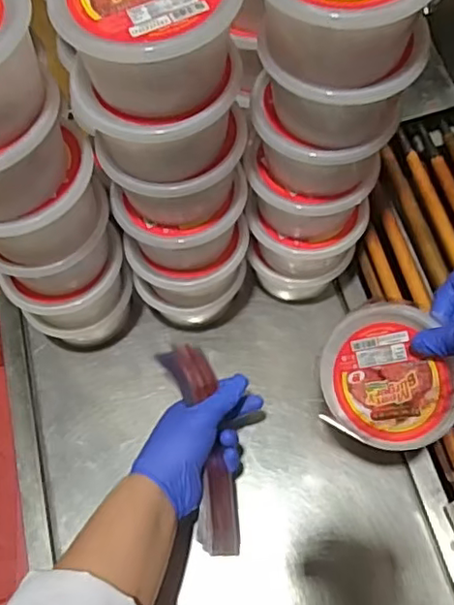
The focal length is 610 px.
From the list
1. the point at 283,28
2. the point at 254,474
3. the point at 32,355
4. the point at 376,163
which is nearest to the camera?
the point at 283,28

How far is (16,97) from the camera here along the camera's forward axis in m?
0.391

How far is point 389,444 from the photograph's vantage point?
19.65 inches

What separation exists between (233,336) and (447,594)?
0.328m

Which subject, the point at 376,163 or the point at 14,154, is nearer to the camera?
the point at 14,154

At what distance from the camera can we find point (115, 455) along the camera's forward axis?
0.631m

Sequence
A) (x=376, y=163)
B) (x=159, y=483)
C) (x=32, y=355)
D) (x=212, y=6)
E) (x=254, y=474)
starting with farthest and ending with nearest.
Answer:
(x=32, y=355)
(x=254, y=474)
(x=376, y=163)
(x=159, y=483)
(x=212, y=6)

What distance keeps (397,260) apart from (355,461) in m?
0.210

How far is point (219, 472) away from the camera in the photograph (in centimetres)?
52.2

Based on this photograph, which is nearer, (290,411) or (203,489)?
(203,489)

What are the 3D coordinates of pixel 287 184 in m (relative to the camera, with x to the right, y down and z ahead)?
(0.053, -0.102, 0.543)

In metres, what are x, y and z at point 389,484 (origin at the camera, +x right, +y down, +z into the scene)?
(0.161, 0.180, 0.599)

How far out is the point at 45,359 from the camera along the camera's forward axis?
2.220 ft

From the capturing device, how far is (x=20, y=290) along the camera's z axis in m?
0.573

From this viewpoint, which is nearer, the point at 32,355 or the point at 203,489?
the point at 203,489

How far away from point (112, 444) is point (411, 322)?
334 mm

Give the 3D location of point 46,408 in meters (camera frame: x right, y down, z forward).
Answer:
(-0.194, 0.114, 0.652)

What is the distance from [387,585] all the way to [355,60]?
448mm

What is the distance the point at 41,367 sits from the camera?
673 mm

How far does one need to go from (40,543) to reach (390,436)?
349 mm

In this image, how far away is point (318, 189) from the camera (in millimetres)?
547

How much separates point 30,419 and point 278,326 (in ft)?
0.947

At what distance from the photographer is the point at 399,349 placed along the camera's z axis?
492mm
